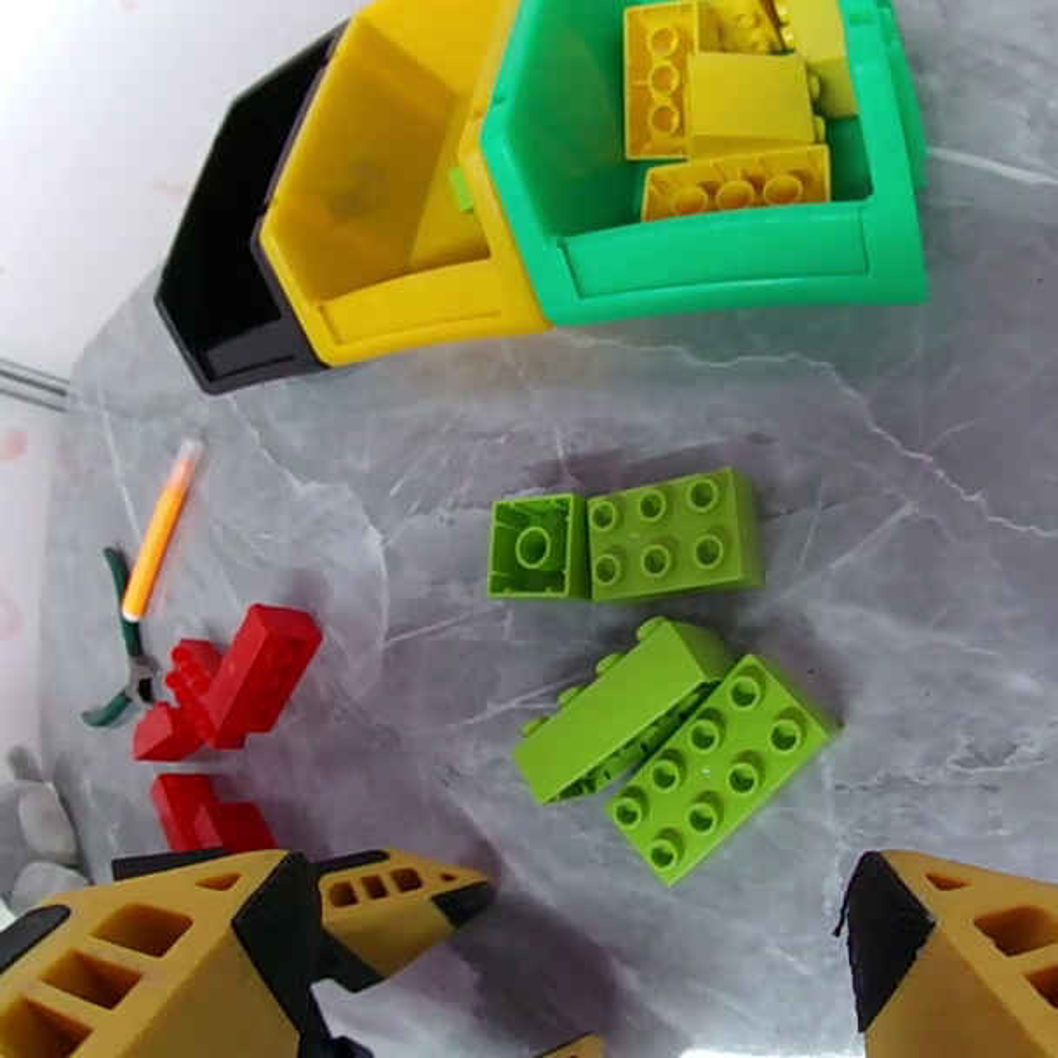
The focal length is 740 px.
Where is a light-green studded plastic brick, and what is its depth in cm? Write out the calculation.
Location: (540, 559)
Edges: (538, 496), (538, 597)
Span in pixels = 597 − 496 = 101 px
Physical span ≈ 3.2 cm
Depth = focal length × physical span ÷ span in pixels = 740 × 3.2 ÷ 101 = 23.4 cm
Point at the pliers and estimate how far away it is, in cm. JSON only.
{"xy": [138, 684], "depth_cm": 40.2}
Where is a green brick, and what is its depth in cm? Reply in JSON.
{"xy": [752, 733], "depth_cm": 18.3}
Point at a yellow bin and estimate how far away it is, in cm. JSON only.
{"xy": [380, 225], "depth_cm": 30.4}
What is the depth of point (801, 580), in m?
0.20
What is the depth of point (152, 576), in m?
0.42
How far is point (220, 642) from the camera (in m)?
0.36
